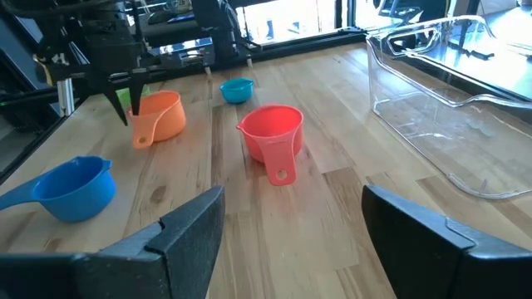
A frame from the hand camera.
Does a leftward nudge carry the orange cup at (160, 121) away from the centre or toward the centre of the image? away from the centre
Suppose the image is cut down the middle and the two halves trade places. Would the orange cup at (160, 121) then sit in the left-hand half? no
